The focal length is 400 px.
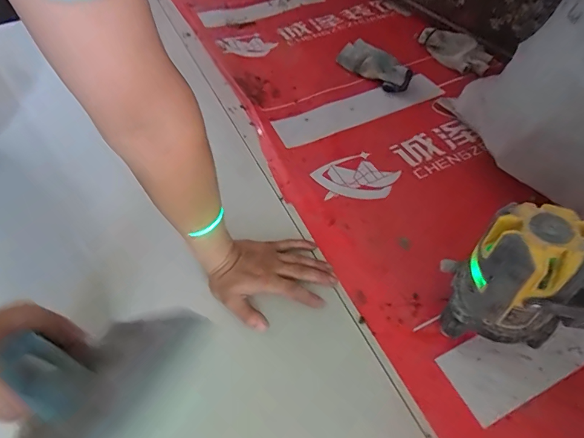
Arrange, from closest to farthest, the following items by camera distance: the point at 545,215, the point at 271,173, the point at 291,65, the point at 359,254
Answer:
the point at 545,215, the point at 359,254, the point at 271,173, the point at 291,65

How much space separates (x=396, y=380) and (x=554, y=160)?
0.340 m

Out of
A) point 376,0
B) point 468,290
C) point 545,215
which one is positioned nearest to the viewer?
point 545,215

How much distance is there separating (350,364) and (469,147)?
0.427 m

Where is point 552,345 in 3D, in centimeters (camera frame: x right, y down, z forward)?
(30.8, 14.9, 46.6)

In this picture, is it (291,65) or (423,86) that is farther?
(291,65)

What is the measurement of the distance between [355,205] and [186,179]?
1.046 ft

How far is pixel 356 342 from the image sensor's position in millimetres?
490

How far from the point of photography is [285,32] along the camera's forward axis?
3.155 feet

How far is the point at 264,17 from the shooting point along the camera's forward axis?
1.031 m

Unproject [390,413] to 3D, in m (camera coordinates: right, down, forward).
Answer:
(0.110, 0.217, 0.441)

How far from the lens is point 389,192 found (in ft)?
2.085

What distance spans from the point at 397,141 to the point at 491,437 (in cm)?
46.6

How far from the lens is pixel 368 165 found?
672mm

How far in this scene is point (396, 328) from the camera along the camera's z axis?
0.494 metres

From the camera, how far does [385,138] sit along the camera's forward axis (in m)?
0.707

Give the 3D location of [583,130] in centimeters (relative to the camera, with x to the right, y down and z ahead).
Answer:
(33.3, -10.1, 45.1)

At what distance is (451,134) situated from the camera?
2.289 feet

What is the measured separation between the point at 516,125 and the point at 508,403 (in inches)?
14.08

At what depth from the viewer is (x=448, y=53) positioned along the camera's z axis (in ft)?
2.675

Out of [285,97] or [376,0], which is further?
[376,0]

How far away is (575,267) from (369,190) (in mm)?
334

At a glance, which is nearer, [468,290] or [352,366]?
[468,290]
